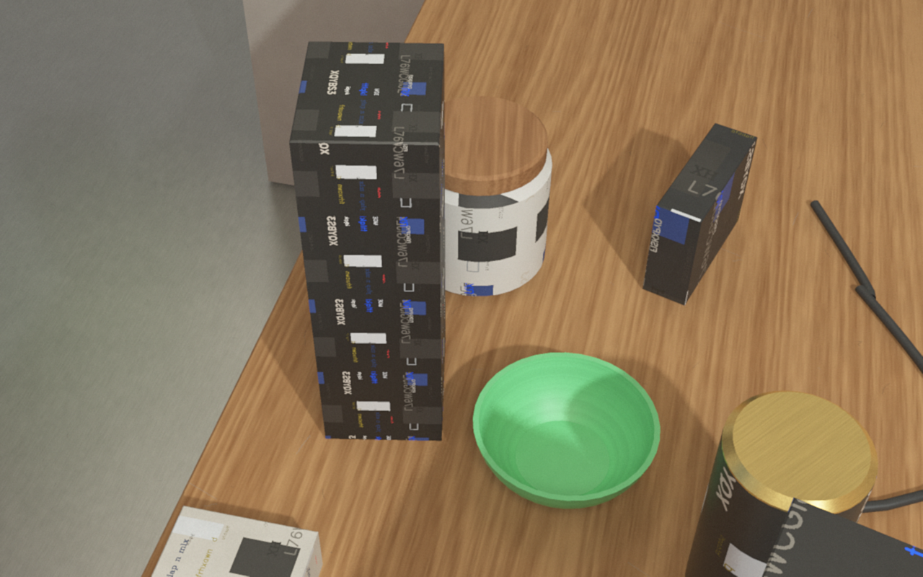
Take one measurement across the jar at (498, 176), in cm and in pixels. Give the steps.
True size: about 11.8 cm
Edge pixels: (498, 98), (498, 293)
Apparent size = 293 - 98 = 195 px
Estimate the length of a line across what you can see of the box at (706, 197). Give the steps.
True size: about 11.5 cm
Edge pixels: (648, 291), (747, 133)
Apparent size = sqrt((747 - 648)^2 + (291 - 133)^2) = 186 px
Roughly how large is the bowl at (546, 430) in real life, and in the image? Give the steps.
True size: about 9.7 cm
Edge pixels: (474, 430), (659, 430)
Apparent size = 659 - 474 = 185 px
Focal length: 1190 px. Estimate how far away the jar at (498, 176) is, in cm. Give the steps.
Depth = focal length * true size / apparent size = 1190 * 11.8 / 195 = 72.0 cm
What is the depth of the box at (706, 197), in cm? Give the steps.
Depth = focal length * true size / apparent size = 1190 * 11.5 / 186 = 73.6 cm
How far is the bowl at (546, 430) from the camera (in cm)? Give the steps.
Depth = focal length * true size / apparent size = 1190 * 9.7 / 185 = 62.4 cm
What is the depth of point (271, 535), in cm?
57.9
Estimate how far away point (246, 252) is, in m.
1.923
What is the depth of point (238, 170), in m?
2.068
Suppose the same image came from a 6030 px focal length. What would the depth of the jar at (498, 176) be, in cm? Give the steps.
Depth = focal length * true size / apparent size = 6030 * 11.8 / 195 = 364.9 cm
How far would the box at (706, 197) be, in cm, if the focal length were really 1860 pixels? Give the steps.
Depth = focal length * true size / apparent size = 1860 * 11.5 / 186 = 115.0 cm
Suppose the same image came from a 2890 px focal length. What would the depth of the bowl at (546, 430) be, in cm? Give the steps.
Depth = focal length * true size / apparent size = 2890 * 9.7 / 185 = 151.5 cm
